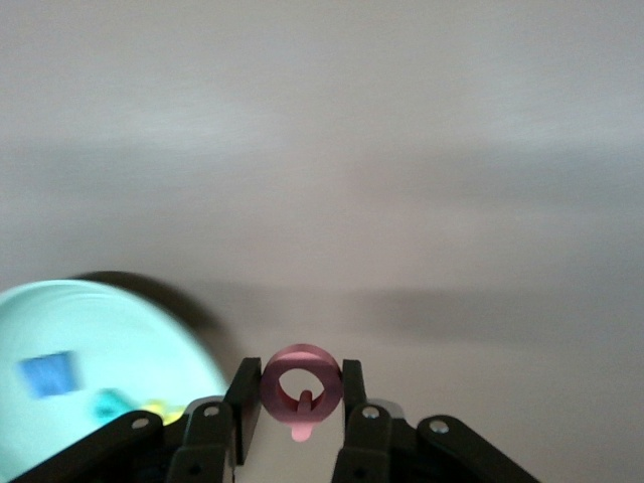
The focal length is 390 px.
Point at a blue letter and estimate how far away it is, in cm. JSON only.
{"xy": [47, 374], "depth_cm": 27.7}
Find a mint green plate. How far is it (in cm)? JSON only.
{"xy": [92, 332], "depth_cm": 27.1}
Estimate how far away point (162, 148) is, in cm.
24.1
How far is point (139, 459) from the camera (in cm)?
10.3
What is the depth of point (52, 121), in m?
0.24
